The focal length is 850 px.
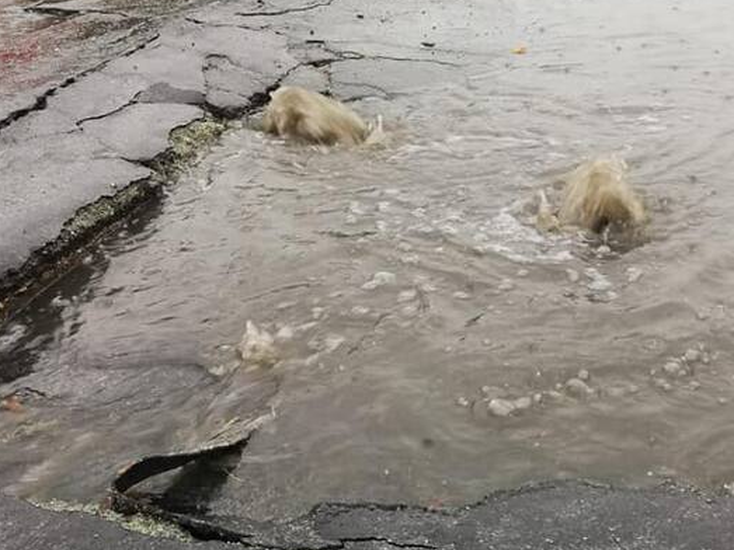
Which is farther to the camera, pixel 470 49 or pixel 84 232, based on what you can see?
pixel 470 49

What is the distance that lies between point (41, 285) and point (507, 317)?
134cm

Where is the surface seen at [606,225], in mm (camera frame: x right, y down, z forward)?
(759, -157, 2635)

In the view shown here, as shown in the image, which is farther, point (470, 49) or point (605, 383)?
point (470, 49)

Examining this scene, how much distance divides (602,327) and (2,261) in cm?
169

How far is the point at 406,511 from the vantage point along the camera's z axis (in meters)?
1.64

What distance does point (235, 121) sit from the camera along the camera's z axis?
3671 mm

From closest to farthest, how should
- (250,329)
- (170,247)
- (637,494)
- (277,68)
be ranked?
(637,494)
(250,329)
(170,247)
(277,68)

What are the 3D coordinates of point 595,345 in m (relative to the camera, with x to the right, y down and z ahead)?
(0.58, 0.18, 2.12)

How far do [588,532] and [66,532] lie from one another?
3.04ft

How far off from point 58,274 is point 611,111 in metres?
2.23

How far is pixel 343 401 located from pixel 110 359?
0.65m

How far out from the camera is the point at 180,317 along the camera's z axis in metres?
2.39

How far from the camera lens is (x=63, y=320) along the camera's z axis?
242 centimetres

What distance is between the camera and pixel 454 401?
1.97 metres

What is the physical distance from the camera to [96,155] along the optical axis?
3.18 m

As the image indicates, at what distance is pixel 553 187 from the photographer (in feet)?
9.51

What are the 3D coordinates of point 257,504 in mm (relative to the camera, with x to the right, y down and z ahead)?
(-210, 445, 1728)

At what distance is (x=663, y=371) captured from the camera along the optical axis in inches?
79.2

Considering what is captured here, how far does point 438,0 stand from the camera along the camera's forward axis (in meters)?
5.33

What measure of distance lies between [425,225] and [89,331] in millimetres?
1048

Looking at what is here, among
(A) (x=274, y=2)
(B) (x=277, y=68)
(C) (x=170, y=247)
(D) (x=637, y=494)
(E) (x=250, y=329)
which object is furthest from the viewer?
(A) (x=274, y=2)

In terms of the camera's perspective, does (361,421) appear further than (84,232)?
No
